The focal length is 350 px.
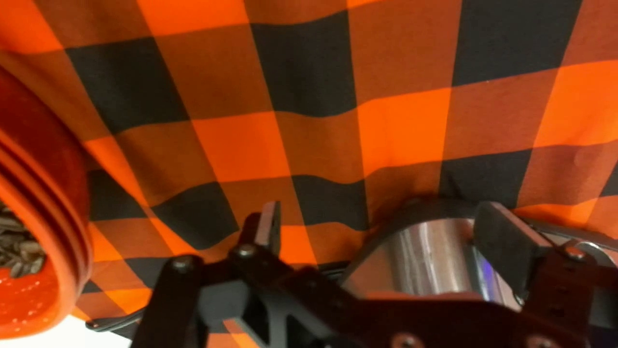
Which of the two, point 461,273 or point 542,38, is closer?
point 542,38

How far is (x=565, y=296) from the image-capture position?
90 mm

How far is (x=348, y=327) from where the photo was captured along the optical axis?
79 millimetres

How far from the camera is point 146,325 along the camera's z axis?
86 mm

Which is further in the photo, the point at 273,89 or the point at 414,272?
the point at 414,272

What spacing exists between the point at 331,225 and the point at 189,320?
5.18 inches

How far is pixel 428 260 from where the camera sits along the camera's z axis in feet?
0.597

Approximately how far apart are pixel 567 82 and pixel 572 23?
0.025m

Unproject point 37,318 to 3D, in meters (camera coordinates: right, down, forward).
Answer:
(-0.124, 0.065, 0.162)

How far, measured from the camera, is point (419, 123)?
0.161m

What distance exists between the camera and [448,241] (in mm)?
180

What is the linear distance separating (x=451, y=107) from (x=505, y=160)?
0.044 m

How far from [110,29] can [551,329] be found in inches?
6.77

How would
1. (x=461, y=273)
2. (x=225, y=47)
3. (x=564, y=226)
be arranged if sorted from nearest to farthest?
1. (x=225, y=47)
2. (x=461, y=273)
3. (x=564, y=226)

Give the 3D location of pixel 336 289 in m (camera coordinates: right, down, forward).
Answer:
(0.007, 0.030, 0.092)

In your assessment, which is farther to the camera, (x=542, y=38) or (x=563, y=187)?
(x=563, y=187)

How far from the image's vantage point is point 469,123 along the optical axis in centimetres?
16.0

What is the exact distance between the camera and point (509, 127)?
6.29 inches

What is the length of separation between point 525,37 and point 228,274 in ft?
0.448

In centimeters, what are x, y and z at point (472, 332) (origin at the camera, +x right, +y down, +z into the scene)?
(3.9, 3.8, 8.6)

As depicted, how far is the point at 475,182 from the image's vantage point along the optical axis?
0.600 feet

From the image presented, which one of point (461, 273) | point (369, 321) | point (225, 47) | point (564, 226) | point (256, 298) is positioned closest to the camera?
point (369, 321)

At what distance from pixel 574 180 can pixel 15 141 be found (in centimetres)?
23.6
